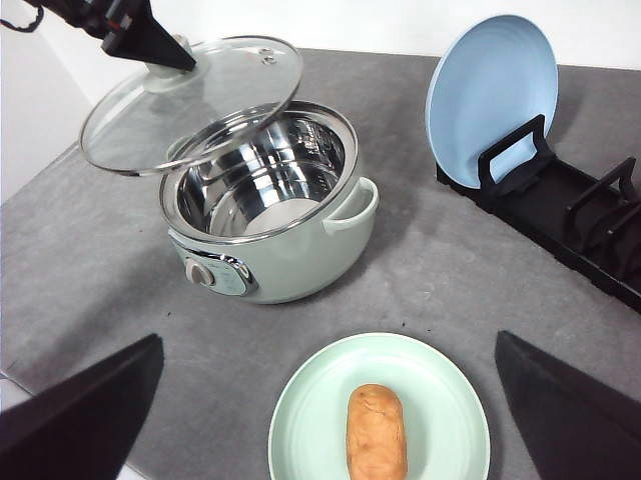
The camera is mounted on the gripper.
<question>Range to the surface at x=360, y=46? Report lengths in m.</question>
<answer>About 0.899 m</answer>
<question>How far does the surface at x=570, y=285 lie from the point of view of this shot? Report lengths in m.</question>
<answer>About 0.491 m</answer>
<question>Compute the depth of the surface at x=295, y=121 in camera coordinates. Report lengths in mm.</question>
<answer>About 571 mm</answer>
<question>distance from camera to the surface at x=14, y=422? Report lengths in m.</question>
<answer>About 0.077 m</answer>
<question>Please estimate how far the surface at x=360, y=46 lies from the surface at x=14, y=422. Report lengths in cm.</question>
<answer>About 92.6 cm</answer>
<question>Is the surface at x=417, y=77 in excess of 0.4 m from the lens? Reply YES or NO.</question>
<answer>YES</answer>
